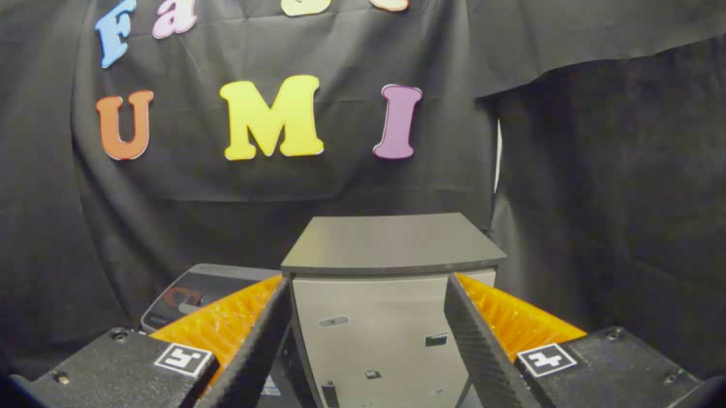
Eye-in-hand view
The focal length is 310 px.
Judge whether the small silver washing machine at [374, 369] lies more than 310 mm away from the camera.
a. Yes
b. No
a
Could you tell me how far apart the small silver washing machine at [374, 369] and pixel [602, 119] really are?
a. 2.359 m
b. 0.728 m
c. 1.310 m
b
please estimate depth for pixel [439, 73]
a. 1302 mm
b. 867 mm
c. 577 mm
b
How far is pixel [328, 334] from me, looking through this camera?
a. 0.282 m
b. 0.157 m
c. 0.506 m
c
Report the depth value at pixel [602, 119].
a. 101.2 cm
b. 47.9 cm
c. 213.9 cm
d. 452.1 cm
b
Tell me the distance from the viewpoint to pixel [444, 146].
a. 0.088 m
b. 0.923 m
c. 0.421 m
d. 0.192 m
b
